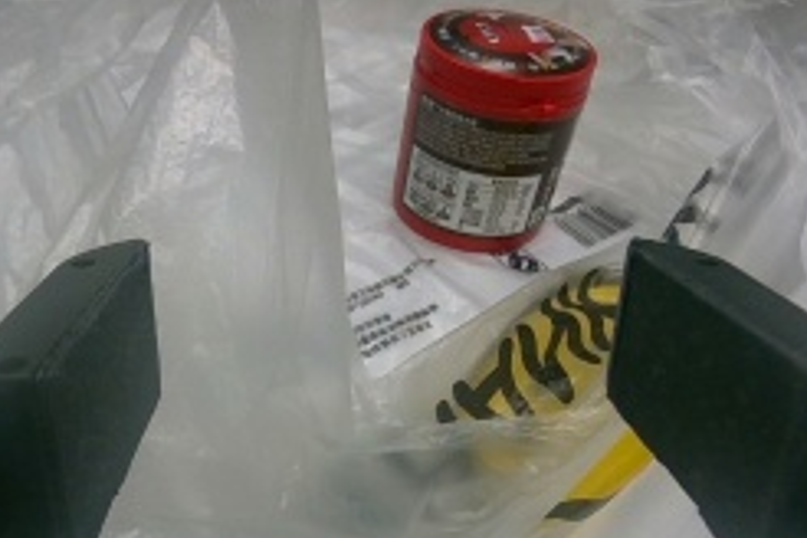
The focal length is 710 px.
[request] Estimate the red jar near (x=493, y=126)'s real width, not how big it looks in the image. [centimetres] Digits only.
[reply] 6.0
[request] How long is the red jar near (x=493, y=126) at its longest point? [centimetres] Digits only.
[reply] 8.8
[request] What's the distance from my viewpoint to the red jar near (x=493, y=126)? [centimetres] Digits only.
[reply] 24.4
